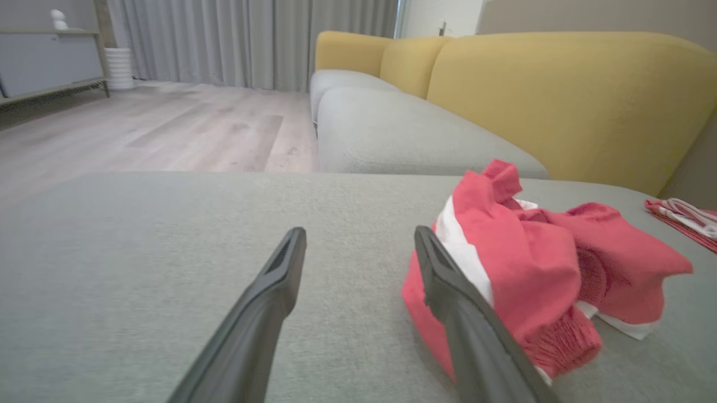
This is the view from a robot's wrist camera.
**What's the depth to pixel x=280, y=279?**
The camera is 80 millimeters from pixel x=280, y=279.

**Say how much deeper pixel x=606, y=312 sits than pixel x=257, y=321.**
It's 126 millimeters deeper.

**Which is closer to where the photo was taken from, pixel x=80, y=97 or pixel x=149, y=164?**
Pixel x=149, y=164 sits closer.

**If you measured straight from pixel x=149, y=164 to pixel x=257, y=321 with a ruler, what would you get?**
Just about 1491 millimeters.

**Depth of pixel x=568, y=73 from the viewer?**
Around 704 millimeters.

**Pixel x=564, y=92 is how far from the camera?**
It's about 712 millimeters away.

